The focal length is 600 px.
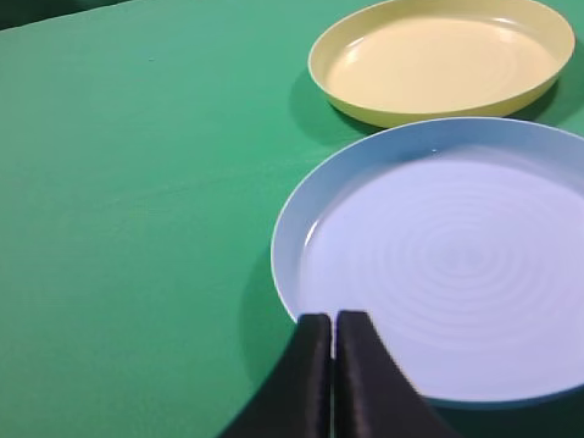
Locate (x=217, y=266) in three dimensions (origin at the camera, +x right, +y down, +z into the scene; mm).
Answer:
(-42, 27, 347)

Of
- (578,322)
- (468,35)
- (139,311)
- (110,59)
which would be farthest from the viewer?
(110,59)

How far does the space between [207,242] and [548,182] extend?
203 millimetres

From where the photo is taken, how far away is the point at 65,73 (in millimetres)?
578

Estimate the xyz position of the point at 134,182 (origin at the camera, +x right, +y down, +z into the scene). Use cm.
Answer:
(-11.0, -2.6, 42.6)

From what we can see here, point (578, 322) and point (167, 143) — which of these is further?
point (167, 143)

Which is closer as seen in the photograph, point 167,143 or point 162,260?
point 162,260

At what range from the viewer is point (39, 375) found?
12.38 inches

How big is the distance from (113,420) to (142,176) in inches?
7.55

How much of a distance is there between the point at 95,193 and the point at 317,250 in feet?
0.588

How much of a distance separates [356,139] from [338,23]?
0.467 ft

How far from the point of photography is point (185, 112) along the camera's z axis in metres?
0.487

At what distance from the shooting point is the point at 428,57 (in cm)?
48.0

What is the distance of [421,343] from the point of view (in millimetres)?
278

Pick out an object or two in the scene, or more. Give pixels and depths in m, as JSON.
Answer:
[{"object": "yellow plate", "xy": [443, 55], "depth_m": 0.480}]

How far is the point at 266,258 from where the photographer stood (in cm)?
34.5

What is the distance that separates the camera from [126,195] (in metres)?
0.416

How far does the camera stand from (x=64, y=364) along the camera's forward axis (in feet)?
1.036
